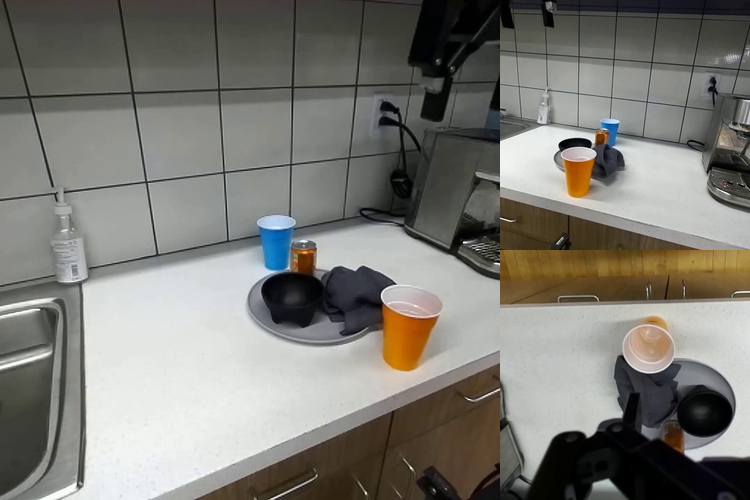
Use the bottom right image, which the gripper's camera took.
Roughly how far is the dark grey cloth @ (649, 397) from the orange can @ (672, 435) in the actual scene?
Answer:
I'd say 0.139 meters.
Compute the norm of the vector from the round grey plate @ (707, 376) to the black bowl @ (705, 414).
Answer:
Best guess: 0.090 meters.
Is the spot at (555, 260) less than 3 meters from the camera? Yes or no?
Answer:
yes
how far is it the spot at (555, 260) to the spot at (508, 426)
Answer:
I get 0.966 meters.
Which object, the spot at (508, 426) or the black bowl @ (705, 414), has more distance to the camera?
Answer:
The spot at (508, 426) lies farther out.
Is the spot at (687, 318) at less than 0.9 meters from the camera? Yes or no?
Answer:
yes
